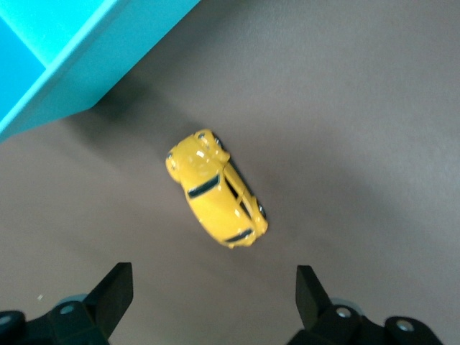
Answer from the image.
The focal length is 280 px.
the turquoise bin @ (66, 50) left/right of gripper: left
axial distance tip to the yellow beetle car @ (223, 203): 0.055 m
